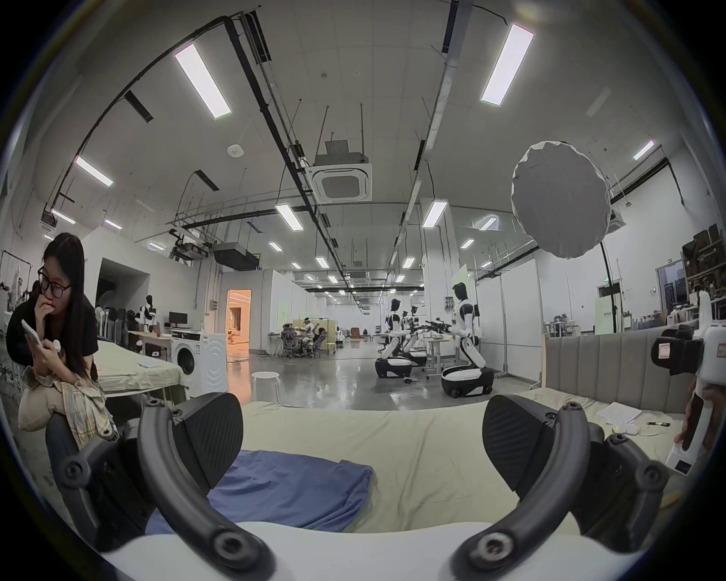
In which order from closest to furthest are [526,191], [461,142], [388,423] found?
[388,423] < [526,191] < [461,142]

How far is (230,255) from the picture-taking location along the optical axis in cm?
627.9

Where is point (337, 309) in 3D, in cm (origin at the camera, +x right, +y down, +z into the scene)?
(-106.8, 77.2, 887.0)

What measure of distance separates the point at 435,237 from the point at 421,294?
291.9 cm

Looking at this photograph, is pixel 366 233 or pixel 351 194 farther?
pixel 366 233

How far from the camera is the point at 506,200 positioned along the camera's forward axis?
623.8cm

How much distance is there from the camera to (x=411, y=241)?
26.186 feet

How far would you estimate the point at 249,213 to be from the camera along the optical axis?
4.765 metres

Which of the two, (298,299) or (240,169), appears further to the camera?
(298,299)

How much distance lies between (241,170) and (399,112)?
4.540 meters

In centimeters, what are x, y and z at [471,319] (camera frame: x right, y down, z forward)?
(141.6, 36.0, 256.2)

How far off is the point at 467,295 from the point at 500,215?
6844 millimetres

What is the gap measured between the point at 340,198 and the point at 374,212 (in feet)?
13.772

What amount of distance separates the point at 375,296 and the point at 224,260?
6.093m

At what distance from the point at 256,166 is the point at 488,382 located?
7092mm

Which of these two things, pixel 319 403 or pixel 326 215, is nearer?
pixel 319 403

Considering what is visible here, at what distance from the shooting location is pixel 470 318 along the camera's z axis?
257.0cm

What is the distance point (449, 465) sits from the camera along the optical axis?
1.691 feet

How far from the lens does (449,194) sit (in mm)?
6503

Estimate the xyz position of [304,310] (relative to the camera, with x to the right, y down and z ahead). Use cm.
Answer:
(-246.9, 79.3, 875.8)

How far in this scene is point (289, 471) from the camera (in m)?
0.479

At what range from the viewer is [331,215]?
794.9 cm

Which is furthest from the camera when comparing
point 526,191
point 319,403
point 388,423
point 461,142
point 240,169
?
point 240,169
